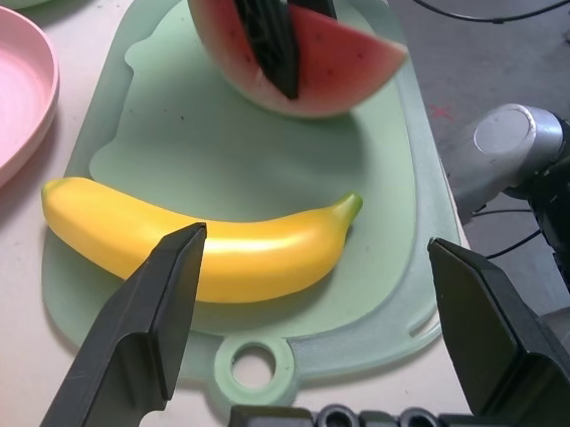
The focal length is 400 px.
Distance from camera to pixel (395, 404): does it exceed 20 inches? no
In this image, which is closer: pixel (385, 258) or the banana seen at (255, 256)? the banana seen at (255, 256)
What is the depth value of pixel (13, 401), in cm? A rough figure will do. approximately 16 centimetres
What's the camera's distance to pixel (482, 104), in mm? approximately 1308 millimetres
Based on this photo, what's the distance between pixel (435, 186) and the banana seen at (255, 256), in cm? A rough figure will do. approximately 12 centimetres
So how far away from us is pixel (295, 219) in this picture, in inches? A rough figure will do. approximately 7 inches
